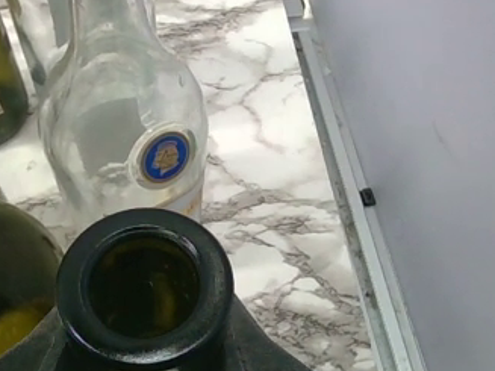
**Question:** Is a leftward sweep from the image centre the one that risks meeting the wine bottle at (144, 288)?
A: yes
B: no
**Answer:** A

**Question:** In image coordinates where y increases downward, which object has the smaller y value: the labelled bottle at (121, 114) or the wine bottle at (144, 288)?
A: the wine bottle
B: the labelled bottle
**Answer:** B

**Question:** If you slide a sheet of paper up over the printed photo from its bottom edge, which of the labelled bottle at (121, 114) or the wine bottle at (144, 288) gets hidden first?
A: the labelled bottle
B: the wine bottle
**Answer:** B

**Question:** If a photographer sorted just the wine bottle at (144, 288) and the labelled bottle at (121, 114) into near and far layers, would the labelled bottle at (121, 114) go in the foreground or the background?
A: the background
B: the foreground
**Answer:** A

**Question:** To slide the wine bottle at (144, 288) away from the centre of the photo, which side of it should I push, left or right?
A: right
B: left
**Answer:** A

